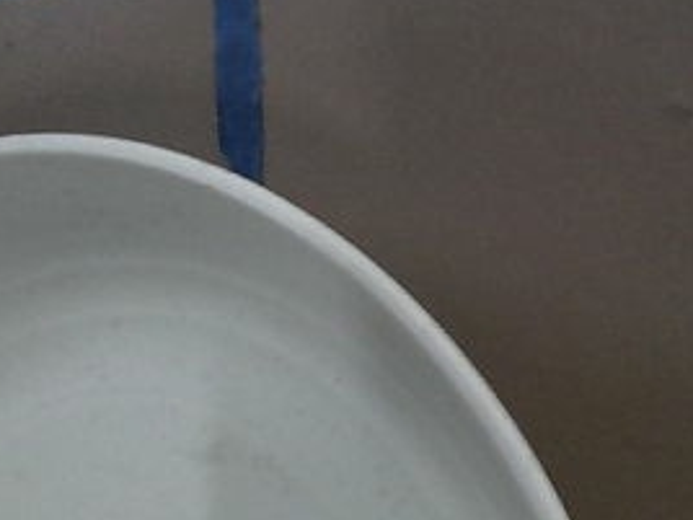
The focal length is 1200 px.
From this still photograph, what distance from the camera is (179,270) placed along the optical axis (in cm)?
19.7

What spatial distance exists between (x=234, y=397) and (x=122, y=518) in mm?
33

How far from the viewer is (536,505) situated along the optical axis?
161 millimetres

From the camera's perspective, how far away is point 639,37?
0.573 feet

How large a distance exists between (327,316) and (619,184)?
4.8cm

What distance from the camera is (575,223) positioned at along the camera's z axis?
18.0 centimetres

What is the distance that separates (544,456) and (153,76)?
0.099 m

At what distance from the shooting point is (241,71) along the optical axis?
212mm

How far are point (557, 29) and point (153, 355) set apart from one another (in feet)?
0.281

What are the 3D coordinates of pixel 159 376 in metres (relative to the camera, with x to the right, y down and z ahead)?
(-0.031, 0.019, 0.207)

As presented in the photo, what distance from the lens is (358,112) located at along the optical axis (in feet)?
0.656

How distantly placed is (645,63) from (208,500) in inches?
3.96

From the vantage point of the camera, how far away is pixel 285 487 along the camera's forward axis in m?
0.195

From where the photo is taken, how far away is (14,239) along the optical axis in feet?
0.675

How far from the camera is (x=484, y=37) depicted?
0.617 ft

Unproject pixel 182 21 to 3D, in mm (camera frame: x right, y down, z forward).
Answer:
(-29, -42, 219)

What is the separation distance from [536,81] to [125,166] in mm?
64

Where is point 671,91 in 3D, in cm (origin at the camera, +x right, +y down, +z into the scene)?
(4.8, -2.5, 17.2)
